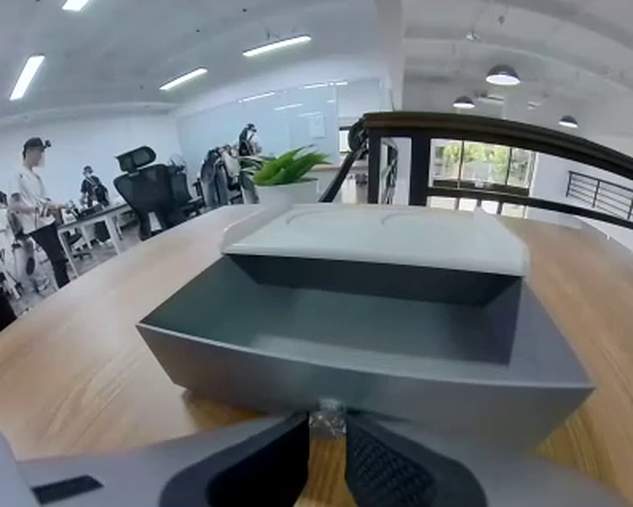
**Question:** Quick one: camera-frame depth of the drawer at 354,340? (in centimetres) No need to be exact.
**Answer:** around 18 centimetres

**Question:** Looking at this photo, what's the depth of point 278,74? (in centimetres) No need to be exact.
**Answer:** around 452 centimetres

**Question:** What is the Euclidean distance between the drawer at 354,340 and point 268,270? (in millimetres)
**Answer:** around 114 millimetres

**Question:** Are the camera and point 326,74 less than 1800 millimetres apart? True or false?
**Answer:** false

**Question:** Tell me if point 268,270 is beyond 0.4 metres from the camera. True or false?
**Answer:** false

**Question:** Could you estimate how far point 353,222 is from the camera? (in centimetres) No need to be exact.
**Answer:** around 24 centimetres

